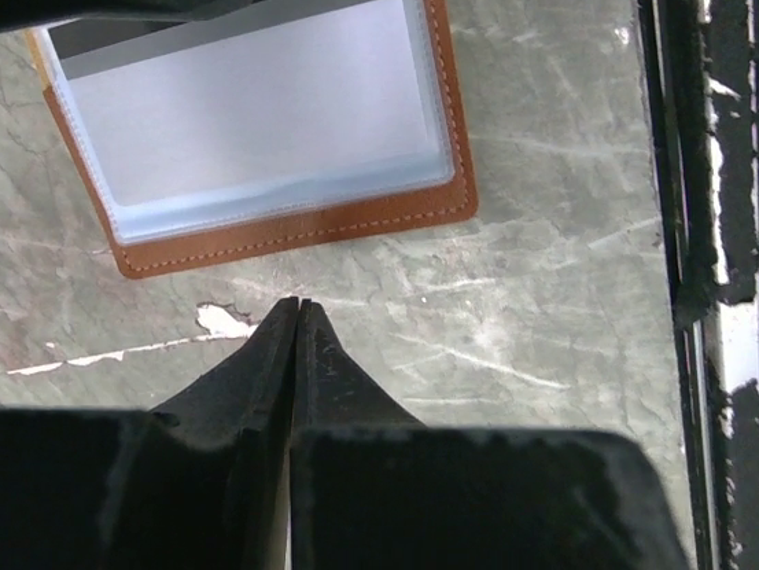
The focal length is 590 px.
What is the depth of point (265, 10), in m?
0.138
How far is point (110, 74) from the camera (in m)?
0.150
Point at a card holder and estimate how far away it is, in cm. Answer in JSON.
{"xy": [264, 131], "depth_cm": 15.1}
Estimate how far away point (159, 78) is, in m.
0.149
